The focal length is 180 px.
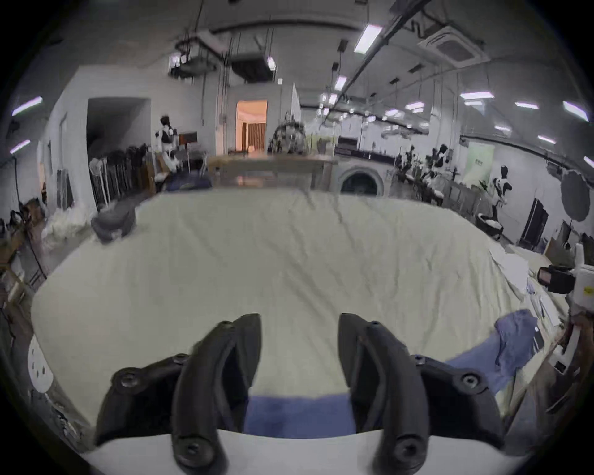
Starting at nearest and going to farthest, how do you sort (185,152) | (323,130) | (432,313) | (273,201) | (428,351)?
(428,351) → (432,313) → (273,201) → (185,152) → (323,130)

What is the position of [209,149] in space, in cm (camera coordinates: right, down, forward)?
(-299.2, -302.5, 503.0)

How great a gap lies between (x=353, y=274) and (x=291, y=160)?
35.07 inches

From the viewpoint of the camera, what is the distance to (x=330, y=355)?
0.224 metres

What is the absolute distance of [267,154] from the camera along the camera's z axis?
1171 millimetres

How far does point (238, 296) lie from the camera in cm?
30.0

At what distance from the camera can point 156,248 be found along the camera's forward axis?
37.5cm

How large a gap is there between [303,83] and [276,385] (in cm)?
901.7

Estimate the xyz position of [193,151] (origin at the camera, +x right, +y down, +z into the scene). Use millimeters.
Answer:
(-3121, -2620, 4295)

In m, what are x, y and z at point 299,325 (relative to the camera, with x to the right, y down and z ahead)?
(0.003, 0.144, 0.267)

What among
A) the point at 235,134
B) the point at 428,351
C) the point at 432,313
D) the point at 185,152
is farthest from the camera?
the point at 235,134

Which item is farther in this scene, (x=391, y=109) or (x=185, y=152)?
(x=391, y=109)

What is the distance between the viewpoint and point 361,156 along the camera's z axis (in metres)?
1.348

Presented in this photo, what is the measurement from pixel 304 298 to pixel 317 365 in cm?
13.1

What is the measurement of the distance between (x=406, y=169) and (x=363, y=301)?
291.71 inches

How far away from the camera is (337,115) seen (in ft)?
21.050

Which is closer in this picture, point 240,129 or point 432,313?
point 432,313

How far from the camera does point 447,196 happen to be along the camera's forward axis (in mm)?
4332

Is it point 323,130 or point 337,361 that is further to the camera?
point 323,130

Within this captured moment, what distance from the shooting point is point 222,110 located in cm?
472.2

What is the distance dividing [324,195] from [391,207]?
369 millimetres

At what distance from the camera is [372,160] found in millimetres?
1353

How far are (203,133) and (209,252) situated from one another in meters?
6.379
